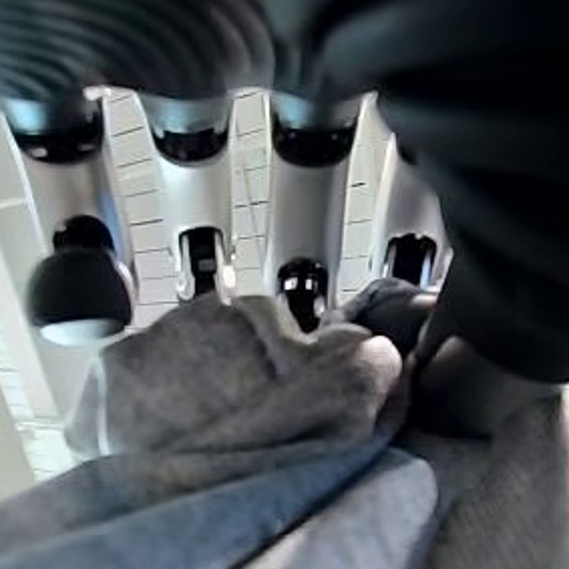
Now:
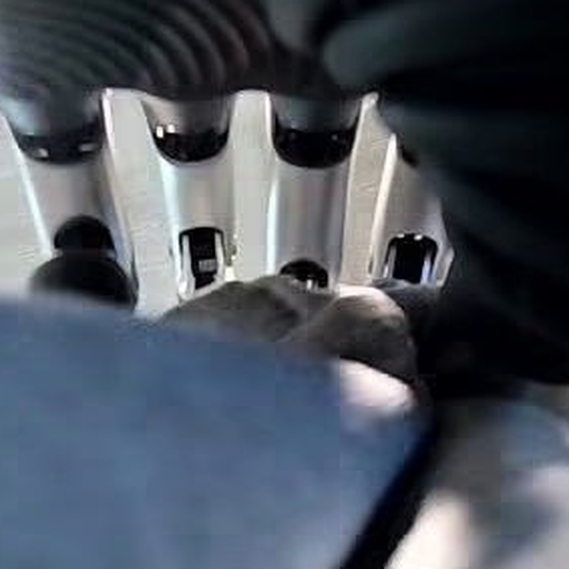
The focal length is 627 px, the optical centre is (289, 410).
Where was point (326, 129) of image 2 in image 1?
on the gripper
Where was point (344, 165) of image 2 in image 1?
on the gripper
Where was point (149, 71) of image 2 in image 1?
on the gripper
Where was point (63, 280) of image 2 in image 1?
on the gripper
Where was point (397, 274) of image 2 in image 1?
on the gripper
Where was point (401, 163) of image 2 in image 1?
on the gripper
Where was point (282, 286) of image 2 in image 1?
on the gripper
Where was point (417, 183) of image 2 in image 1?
on the gripper
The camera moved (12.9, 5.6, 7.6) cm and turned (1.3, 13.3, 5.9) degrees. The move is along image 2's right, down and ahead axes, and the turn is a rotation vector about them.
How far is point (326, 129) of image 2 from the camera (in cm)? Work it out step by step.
Match in image 1: it moves with the camera, so can't triangulate
Depth ≈ 12.1 cm
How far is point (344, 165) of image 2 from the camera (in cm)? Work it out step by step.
Match in image 1: it moves with the camera, so can't triangulate
Depth ≈ 13.2 cm
